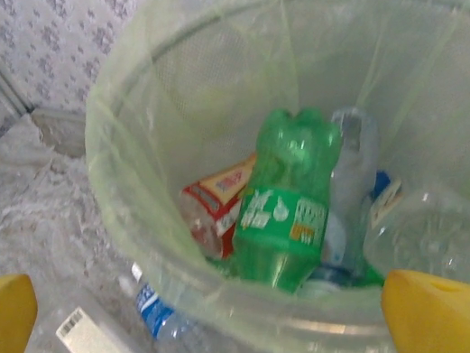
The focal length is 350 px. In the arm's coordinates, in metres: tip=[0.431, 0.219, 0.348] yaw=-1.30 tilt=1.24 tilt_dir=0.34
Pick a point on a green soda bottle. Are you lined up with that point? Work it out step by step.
Green soda bottle: at (278, 241)
Going straight down, the gripper lands at: (238, 348)
Error right in the image ≈ 0.022 m
Error up in the image ≈ 0.079 m
Image right, in the arm's axes = (cos(yaw), sin(yaw)) = (cos(-1.30), sin(-1.30)) = (0.267, -0.964)
Image up, in the arm's axes = (-sin(yaw), cos(yaw)) = (0.964, 0.267)
Move = error right × image right + error up × image up = 0.022 × (0.267, -0.964) + 0.079 × (0.964, 0.267) = (0.082, 0.000) m
Goal = tip + move = (0.431, 0.219) + (0.082, 0.000) = (0.513, 0.219) m
Distance to move = √(0.082² + 0.000²) = 0.082 m
Lined up (within 0.02 m)? 0.082 ≥ 0.02, so no
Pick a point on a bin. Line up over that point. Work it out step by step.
Bin: at (224, 48)
Going straight down, the gripper lands at: (238, 348)
Error right in the image ≈ 0.004 m
Error up in the image ≈ 0.238 m
Image right, in the arm's axes = (cos(yaw), sin(yaw)) = (cos(-1.30), sin(-1.30)) = (0.267, -0.964)
Image up, in the arm's axes = (-sin(yaw), cos(yaw)) = (0.964, 0.267)
Move = error right × image right + error up × image up = 0.004 × (0.267, -0.964) + 0.238 × (0.964, 0.267) = (0.230, 0.060) m
Goal = tip + move = (0.431, 0.219) + (0.230, 0.060) = (0.661, 0.279) m
Distance to move = √(0.230² + 0.060²) = 0.238 m
Lined up to begin with (within 0.02 m)? 0.238 ≥ 0.02, so no
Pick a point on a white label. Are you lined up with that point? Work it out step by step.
White label: at (93, 349)
Going straight down, the gripper lands at: (238, 348)
Error right in the image ≈ -0.172 m
Error up in the image ≈ 0.071 m
Image right, in the arm's axes = (cos(yaw), sin(yaw)) = (cos(-1.30), sin(-1.30)) = (0.267, -0.964)
Image up, in the arm's axes = (-sin(yaw), cos(yaw)) = (0.964, 0.267)
Move = error right × image right + error up × image up = -0.172 × (0.267, -0.964) + 0.071 × (0.964, 0.267) = (0.023, 0.185) m
Goal = tip + move = (0.431, 0.219) + (0.023, 0.185) = (0.454, 0.404) m
Distance to move = √(0.023² + 0.185²) = 0.186 m
Lined up (within 0.02 m)? 0.186 ≥ 0.02, so no
